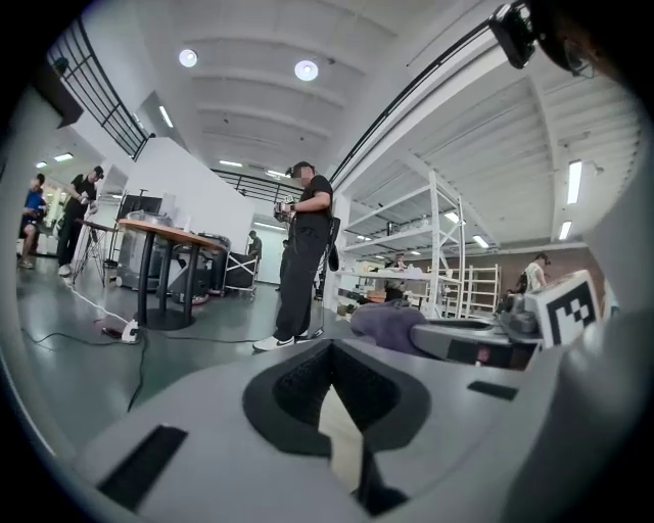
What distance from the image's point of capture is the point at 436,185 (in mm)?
1264

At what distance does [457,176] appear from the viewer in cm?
207.0

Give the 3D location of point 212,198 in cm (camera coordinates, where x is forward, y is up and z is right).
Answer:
(281.6, 143.7, -259.8)

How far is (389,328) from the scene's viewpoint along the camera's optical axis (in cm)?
17.6

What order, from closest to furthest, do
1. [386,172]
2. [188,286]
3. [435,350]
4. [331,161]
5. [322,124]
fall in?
[435,350], [188,286], [386,172], [322,124], [331,161]

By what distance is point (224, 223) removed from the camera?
292.3 cm

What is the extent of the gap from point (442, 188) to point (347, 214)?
1.995 m

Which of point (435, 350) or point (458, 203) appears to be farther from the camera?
point (458, 203)

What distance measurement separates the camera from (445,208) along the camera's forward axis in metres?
1.546

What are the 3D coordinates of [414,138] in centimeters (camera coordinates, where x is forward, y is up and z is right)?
(144.7, 153.9, 105.8)

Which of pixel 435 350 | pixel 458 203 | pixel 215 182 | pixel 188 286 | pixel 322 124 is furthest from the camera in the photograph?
pixel 322 124

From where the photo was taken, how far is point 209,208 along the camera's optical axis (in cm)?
278.3

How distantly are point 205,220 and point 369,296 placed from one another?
11.723 feet

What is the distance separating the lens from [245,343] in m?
1.028

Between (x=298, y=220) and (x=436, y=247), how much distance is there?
1180 mm

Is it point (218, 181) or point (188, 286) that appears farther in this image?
point (218, 181)

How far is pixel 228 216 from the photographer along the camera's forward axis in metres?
2.973

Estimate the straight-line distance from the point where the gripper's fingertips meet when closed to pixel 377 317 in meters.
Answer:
0.096

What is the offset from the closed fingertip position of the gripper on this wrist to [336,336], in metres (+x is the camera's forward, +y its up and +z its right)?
(1.406, -0.718, 0.077)

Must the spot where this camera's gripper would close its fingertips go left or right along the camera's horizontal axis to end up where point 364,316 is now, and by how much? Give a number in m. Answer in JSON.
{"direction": "right", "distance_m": 0.040}

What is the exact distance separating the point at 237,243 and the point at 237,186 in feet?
9.691

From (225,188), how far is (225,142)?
4.339 metres

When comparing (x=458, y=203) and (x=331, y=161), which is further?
(x=331, y=161)

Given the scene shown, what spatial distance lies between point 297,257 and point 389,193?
9.521ft

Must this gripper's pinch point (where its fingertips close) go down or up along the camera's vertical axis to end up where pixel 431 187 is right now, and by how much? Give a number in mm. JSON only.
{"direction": "up", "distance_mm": 772}

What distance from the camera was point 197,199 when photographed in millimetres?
2666

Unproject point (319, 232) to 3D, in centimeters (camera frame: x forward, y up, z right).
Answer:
(123.7, 24.9, -7.5)
